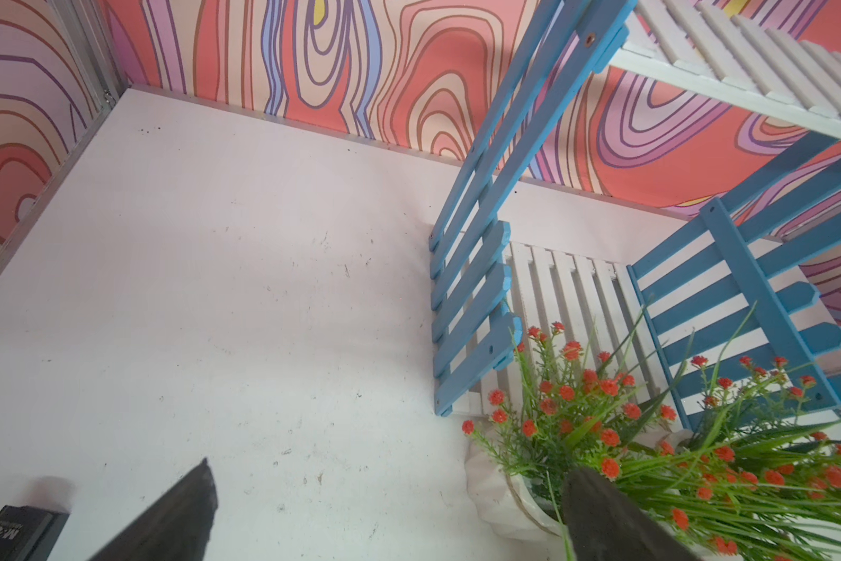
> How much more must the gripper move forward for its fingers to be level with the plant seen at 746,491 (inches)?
3.1 inches
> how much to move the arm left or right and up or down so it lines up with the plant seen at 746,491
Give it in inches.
Right 8.7 inches, down 4.6 inches
